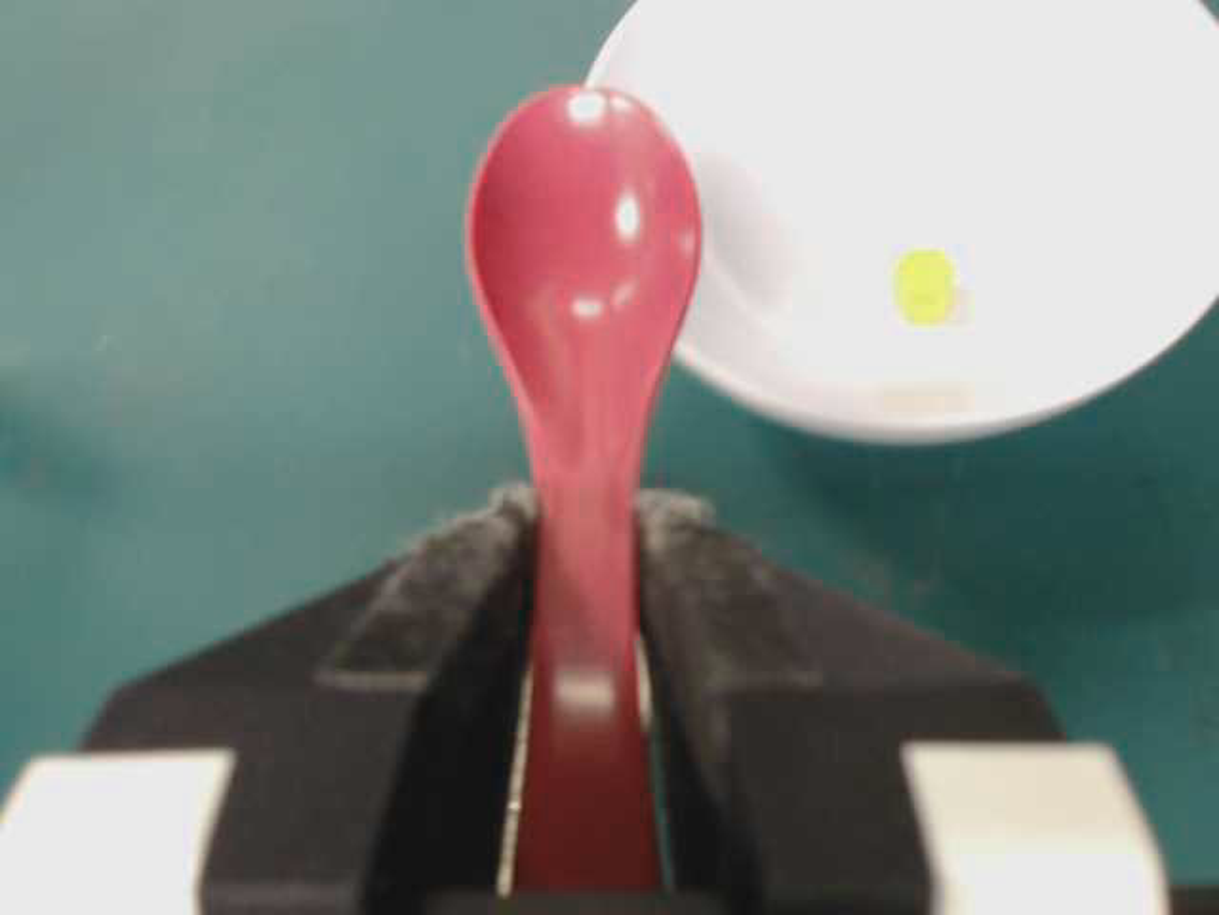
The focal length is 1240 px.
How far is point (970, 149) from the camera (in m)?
0.34
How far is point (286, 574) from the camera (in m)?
0.32
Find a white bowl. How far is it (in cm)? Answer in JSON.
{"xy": [1067, 115], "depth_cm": 32.7}
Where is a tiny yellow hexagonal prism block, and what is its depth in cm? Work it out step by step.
Position in the image: (924, 286)
Edges: (925, 250), (925, 325)
Span in the image = 325 - 250 = 75 px
Actual span ~ 1.9 cm
Distance = focal length * actual span / span in the image = 1240 * 1.9 / 75 = 31.4 cm
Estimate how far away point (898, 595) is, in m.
0.30
